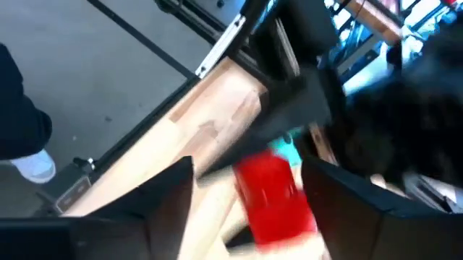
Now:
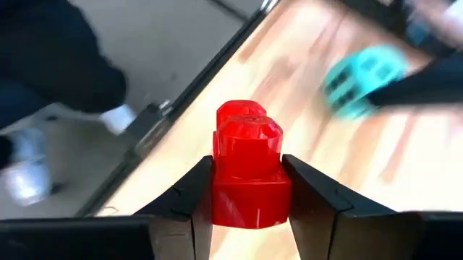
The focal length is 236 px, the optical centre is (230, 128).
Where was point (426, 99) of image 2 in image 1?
moved
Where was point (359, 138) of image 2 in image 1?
hidden
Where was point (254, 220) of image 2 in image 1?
moved
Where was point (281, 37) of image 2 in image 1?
[210, 101]
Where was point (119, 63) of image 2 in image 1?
[46, 101]
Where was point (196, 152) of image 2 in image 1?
hidden
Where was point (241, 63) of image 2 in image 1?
[173, 122]
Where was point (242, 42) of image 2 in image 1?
[175, 103]
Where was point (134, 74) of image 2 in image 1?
[63, 113]
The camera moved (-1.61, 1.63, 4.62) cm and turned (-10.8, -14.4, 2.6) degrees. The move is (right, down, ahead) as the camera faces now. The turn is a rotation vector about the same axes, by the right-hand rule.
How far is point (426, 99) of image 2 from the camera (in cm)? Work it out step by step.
In image 1: it moved, so can't triangulate
Depth by eye ≈ 12.2 cm
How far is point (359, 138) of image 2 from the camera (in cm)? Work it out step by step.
In image 1: hidden, so can't triangulate
Depth by eye ≈ 37.0 cm
